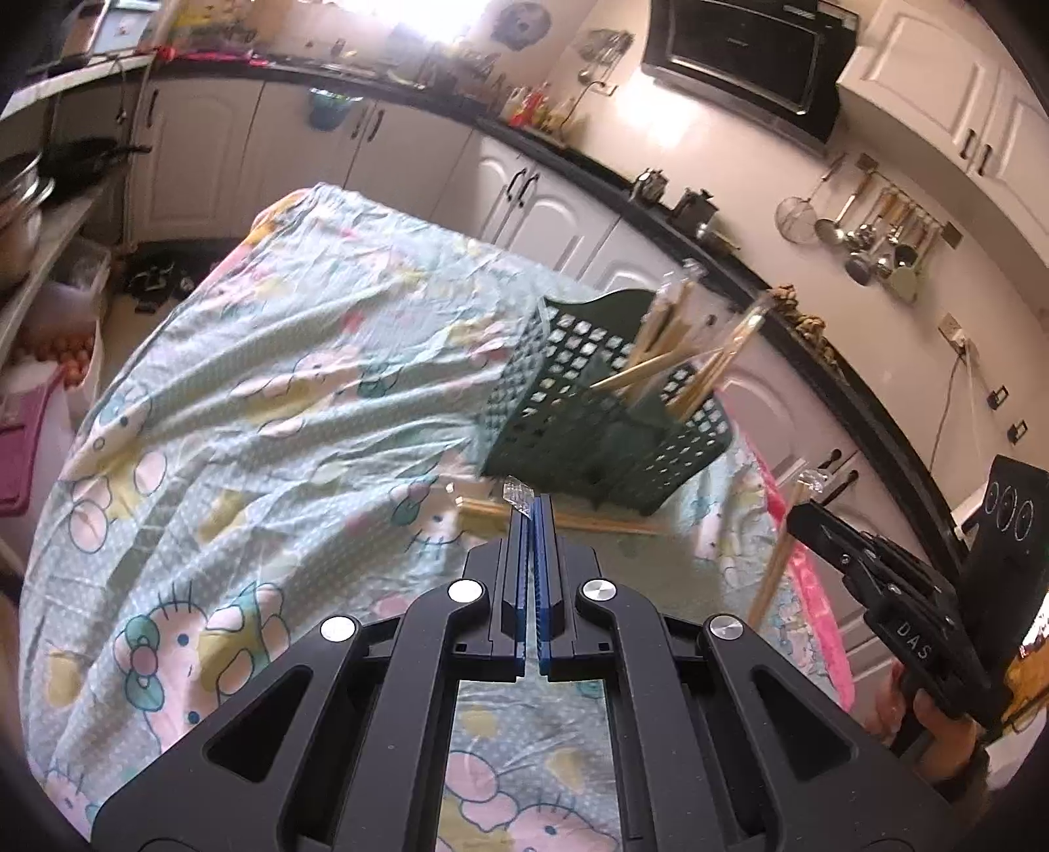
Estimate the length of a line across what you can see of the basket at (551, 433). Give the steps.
True size: about 17.6 cm
Opposite edges: (587, 499), (644, 290)
Apparent size = sqrt((644 - 587)^2 + (499 - 290)^2) = 217 px
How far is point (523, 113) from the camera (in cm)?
144.8
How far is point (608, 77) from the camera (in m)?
1.40
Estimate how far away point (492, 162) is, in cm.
123.4
